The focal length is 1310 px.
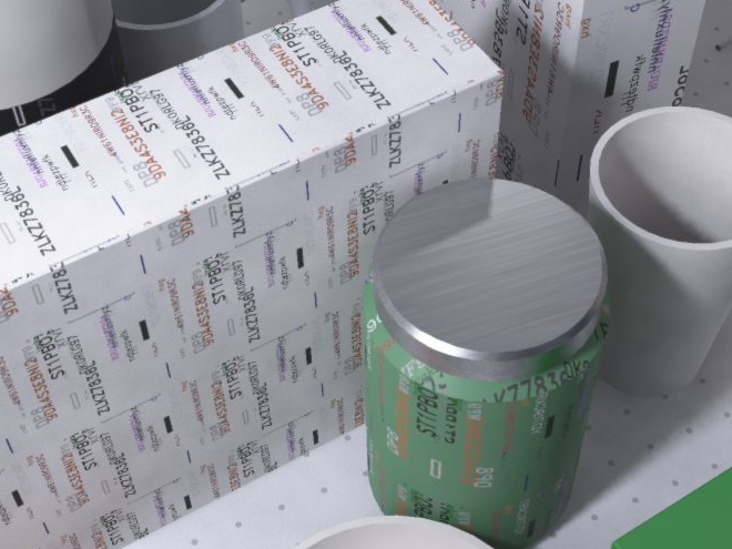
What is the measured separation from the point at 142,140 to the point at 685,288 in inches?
8.05

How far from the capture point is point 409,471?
46.5 cm

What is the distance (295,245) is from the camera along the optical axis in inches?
17.06

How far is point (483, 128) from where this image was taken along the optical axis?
44.3 centimetres

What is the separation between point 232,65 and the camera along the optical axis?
0.43 metres

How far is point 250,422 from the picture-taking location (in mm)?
495

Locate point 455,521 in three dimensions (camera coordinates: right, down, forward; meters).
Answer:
(0.033, 0.090, 0.478)

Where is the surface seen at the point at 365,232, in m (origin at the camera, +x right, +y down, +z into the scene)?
(0.000, -0.014, 0.449)

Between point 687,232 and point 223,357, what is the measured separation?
0.20 m

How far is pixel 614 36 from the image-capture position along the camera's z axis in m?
0.50

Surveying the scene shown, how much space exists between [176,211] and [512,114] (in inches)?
8.95

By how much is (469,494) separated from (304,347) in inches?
3.14

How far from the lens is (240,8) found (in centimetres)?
55.8

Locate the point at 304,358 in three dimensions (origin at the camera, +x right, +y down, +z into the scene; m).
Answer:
(-0.023, 0.031, 0.485)

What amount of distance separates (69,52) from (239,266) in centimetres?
9.6

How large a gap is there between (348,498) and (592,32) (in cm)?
20.5

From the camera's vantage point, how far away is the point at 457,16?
0.60 meters

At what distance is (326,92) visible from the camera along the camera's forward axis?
423 mm
